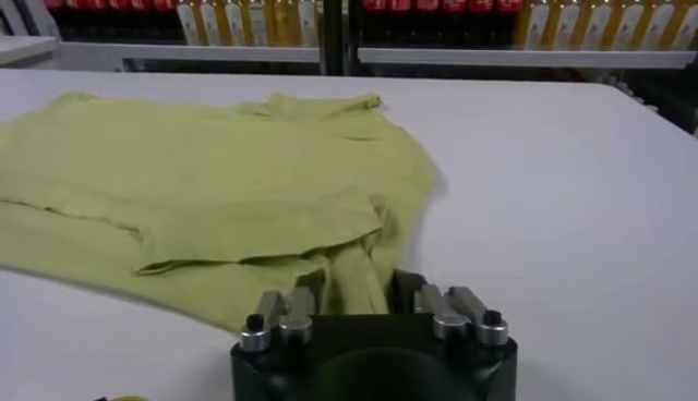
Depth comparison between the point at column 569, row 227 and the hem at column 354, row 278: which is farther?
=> The point at column 569, row 227
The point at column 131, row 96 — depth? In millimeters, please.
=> 538 mm
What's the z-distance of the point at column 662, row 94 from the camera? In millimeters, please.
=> 1099 mm
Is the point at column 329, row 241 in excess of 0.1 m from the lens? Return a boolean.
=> True
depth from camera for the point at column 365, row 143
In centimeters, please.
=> 40.2 cm
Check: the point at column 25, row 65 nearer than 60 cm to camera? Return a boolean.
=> False
